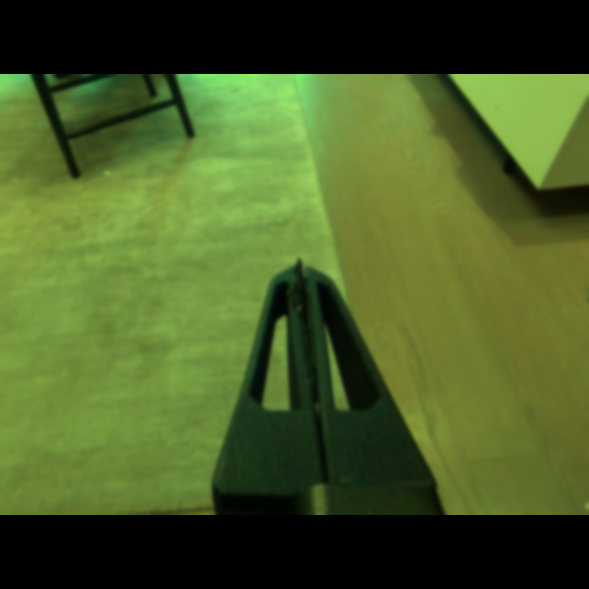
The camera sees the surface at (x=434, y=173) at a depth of 123.9 centimeters.
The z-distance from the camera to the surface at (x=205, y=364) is 84.6 centimeters.
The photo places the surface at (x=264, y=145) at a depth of 135.2 centimeters.
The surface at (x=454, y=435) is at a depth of 75.6 centimeters.
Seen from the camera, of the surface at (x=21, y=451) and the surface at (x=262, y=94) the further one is the surface at (x=262, y=94).
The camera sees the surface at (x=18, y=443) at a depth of 74.6 centimeters.
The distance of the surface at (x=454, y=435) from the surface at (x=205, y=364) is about 48.9 centimeters.
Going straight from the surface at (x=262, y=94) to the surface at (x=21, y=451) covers 139.3 centimeters.
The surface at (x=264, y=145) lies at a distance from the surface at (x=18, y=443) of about 106.6 centimeters.
